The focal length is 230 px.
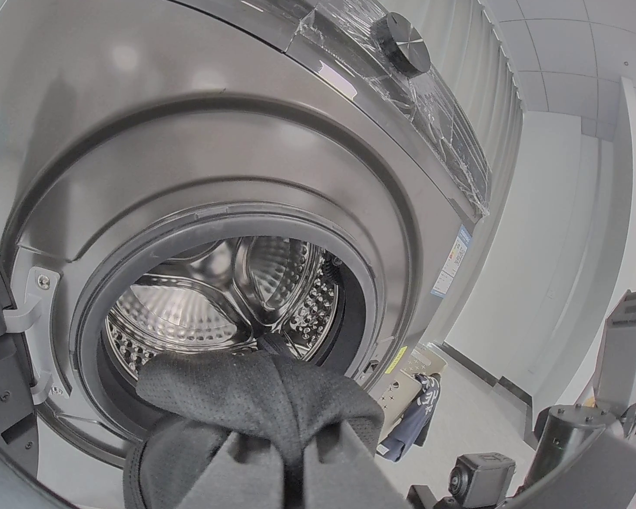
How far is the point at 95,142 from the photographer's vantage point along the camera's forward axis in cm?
8.9

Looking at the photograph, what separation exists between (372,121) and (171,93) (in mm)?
151

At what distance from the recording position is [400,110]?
0.571 feet

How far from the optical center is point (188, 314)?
0.45m

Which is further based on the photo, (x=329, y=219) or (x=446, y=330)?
(x=446, y=330)

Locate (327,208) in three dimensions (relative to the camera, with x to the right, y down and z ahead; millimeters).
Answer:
(9, -41, 198)

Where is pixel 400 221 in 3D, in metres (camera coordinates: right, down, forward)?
(0.095, -0.038, 0.255)

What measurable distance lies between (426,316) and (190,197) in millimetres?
397

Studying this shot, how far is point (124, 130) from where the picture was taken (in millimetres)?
97

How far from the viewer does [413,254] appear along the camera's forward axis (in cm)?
29.0

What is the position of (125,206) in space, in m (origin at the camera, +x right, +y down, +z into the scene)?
(-0.126, -0.033, 0.115)

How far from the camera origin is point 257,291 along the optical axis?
525 millimetres

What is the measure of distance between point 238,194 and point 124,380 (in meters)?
0.25

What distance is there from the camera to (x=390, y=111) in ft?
0.56

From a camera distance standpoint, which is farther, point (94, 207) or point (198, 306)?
point (198, 306)

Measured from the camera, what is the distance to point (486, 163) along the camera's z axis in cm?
31.0

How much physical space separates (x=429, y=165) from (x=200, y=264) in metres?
0.43

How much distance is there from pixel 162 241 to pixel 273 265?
412 millimetres

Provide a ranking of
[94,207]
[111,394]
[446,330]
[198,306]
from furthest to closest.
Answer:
[446,330] → [198,306] → [111,394] → [94,207]

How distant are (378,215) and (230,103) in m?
0.17

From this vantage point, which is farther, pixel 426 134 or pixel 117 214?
pixel 426 134

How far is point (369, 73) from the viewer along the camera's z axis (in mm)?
146

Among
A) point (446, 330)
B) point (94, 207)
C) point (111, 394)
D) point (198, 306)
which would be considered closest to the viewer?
point (94, 207)
